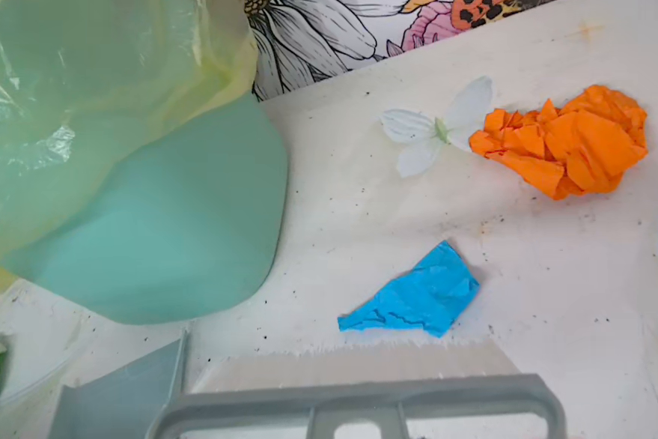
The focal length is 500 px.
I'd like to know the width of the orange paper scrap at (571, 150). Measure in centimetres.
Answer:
Approximately 9.7 cm
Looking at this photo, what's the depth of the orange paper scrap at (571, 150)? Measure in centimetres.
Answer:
Approximately 35.3 cm
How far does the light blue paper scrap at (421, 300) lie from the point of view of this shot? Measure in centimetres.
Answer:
Approximately 34.6 cm
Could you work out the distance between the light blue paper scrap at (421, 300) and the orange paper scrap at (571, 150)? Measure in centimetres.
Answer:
Approximately 14.4 cm
